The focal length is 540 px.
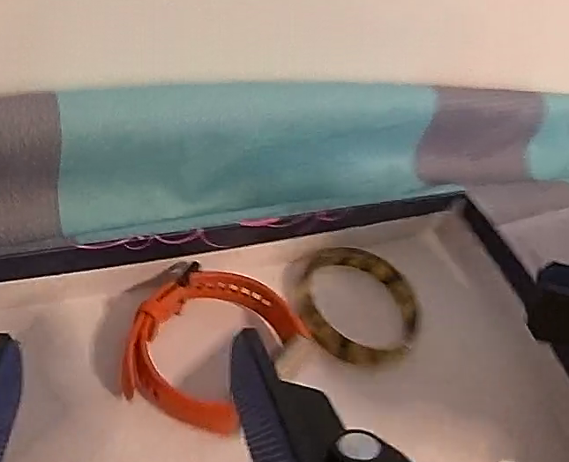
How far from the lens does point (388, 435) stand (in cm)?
21.0

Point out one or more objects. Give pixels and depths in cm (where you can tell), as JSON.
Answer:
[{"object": "orange watch strap", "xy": [157, 386], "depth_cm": 17.4}, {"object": "brown mottled bangle", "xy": [363, 310]}]

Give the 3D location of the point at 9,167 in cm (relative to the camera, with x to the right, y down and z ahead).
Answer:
(-12.3, -2.9, 22.0)

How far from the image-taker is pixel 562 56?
45.5cm

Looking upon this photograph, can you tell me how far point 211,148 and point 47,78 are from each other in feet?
0.30

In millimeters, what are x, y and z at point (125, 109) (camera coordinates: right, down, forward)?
(-73, -57, 243)

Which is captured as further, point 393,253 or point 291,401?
point 393,253

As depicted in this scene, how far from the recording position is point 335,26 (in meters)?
0.30

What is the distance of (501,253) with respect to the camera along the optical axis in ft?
0.92

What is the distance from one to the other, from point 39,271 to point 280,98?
16.5cm

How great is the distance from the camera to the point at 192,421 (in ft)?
0.58

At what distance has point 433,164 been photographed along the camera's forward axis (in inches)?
15.52

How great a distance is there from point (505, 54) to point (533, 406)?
10.85 inches

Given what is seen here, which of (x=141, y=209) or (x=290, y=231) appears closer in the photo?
(x=290, y=231)

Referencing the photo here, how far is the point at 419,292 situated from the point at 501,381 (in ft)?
0.21

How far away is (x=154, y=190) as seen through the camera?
0.27 metres

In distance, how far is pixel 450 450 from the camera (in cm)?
21.6

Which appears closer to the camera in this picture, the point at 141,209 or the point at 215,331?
the point at 215,331
